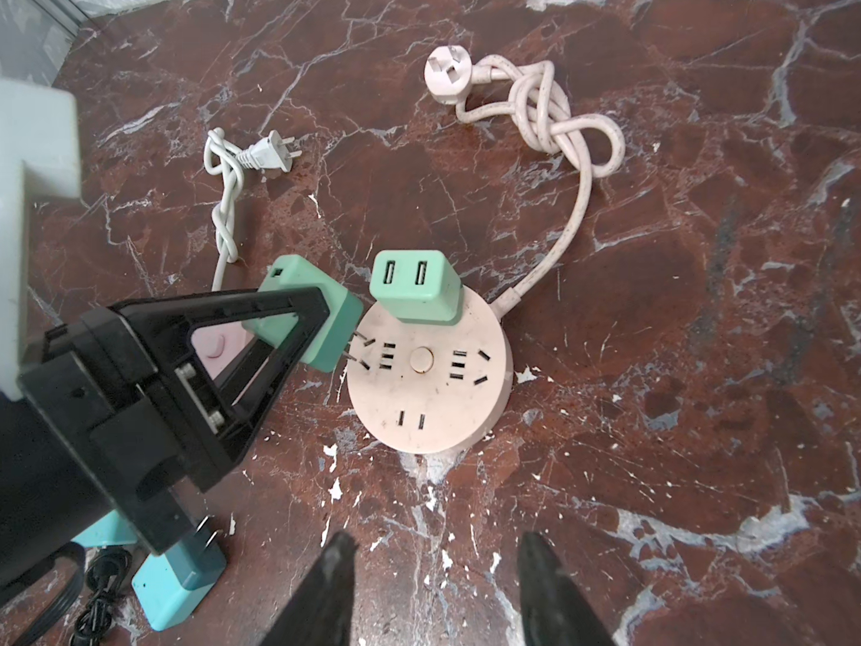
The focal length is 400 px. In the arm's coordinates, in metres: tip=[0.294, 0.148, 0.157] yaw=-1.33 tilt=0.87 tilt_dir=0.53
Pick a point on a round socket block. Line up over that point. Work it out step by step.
Round socket block: pixel (436, 385)
Spot straight below the gripper: (513, 508)
Offset right in the picture ≈ -0.035 m
Offset up in the picture ≈ 0.063 m
Picture right, in the arm's axes = (cos(yaw), sin(yaw)) = (cos(-1.33), sin(-1.33)) = (0.238, -0.971)
Picture up, in the arm's axes = (-sin(yaw), cos(yaw)) = (0.971, 0.238)
Move = offset right × picture right + offset up × picture up = -0.035 × (0.238, -0.971) + 0.063 × (0.971, 0.238) = (0.053, 0.049) m
New position = tip + move = (0.294, 0.148) + (0.053, 0.049) = (0.347, 0.197) m
Length of the move = √(0.053² + 0.049²) = 0.072 m
Already lined up (within 0.02 m)? 0.072 ≥ 0.02, so no
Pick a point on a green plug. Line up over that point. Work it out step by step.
Green plug: pixel (290, 274)
Spot straight below the gripper: (513, 508)
Offset right in the picture ≈ -0.083 m
Offset up in the picture ≈ 0.102 m
Picture right, in the arm's axes = (cos(yaw), sin(yaw)) = (cos(-1.33), sin(-1.33)) = (0.238, -0.971)
Picture up, in the arm's axes = (-sin(yaw), cos(yaw)) = (0.971, 0.238)
Move = offset right × picture right + offset up × picture up = -0.083 × (0.238, -0.971) + 0.102 × (0.971, 0.238) = (0.079, 0.105) m
New position = tip + move = (0.294, 0.148) + (0.079, 0.105) = (0.373, 0.253) m
Length of the move = √(0.079² + 0.105²) = 0.131 m
Already lined up (within 0.02 m)? 0.131 ≥ 0.02, so no
